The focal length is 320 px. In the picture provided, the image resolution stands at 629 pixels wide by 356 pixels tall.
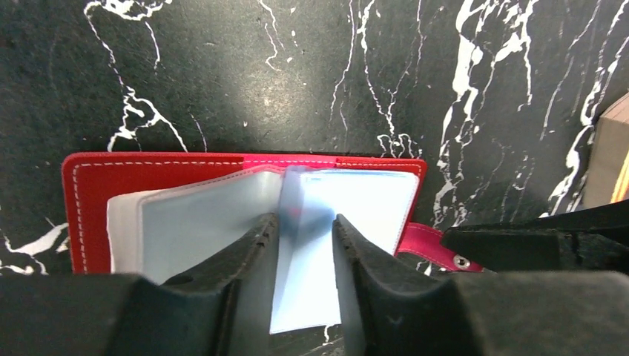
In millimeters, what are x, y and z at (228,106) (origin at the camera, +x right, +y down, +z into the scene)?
(-30, -28, 119)

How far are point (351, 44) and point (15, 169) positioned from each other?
12.4 cm

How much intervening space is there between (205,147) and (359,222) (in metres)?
0.080

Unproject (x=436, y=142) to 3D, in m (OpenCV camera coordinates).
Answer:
(0.070, -0.021, 0.175)

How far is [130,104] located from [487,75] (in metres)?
0.169

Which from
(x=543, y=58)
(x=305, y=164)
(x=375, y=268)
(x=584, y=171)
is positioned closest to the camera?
(x=375, y=268)

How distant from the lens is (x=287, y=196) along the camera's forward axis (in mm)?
139

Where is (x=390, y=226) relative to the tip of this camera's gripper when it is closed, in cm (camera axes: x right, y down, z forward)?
(4.5, 0.6, 1.8)

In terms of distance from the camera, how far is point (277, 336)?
0.634 ft

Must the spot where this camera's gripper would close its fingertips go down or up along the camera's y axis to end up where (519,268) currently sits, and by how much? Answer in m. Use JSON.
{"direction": "down", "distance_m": 0.029}

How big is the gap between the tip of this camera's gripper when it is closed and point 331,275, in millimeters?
38

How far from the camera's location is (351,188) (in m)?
0.145

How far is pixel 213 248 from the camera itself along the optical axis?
130mm

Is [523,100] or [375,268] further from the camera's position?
[523,100]

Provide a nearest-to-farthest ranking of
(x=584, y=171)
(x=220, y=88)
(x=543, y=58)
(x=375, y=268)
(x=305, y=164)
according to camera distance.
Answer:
(x=375, y=268), (x=220, y=88), (x=305, y=164), (x=543, y=58), (x=584, y=171)

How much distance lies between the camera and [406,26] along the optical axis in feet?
0.443

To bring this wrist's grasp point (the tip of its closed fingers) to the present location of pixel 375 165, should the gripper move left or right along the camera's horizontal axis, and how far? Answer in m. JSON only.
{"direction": "right", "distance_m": 0.036}

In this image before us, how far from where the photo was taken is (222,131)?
0.122m

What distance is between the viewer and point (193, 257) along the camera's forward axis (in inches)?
4.95

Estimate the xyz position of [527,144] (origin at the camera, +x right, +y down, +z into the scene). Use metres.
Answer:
(0.148, -0.025, 0.214)

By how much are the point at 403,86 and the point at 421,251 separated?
0.107 m

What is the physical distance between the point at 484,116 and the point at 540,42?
0.048 metres

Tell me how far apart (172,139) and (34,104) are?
3.9 cm

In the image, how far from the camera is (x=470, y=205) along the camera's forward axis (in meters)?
0.217

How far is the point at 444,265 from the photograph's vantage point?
0.196 meters

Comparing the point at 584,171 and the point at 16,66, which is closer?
the point at 16,66
